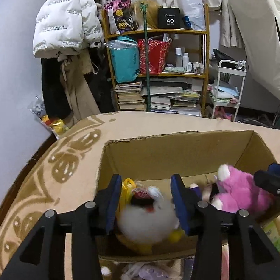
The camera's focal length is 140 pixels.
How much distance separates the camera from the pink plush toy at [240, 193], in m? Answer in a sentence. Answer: The distance between the lens and the pink plush toy at [240, 193] is 0.121 m.
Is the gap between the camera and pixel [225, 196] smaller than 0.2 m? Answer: Yes.
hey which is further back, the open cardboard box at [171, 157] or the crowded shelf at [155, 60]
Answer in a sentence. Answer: Given the open cardboard box at [171, 157] and the crowded shelf at [155, 60], the farther one from the lens is the crowded shelf.
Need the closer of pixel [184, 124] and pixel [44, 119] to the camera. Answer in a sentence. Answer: Between pixel [184, 124] and pixel [44, 119], the one that comes first in depth is pixel [184, 124].
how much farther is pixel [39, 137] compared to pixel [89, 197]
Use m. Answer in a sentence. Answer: Subtracting the depth of pixel [89, 197] from that of pixel [39, 137] gives 0.718 m.
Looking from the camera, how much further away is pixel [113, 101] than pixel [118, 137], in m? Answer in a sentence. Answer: Pixel [113, 101] sits deeper in the scene than pixel [118, 137], by 0.697 m.
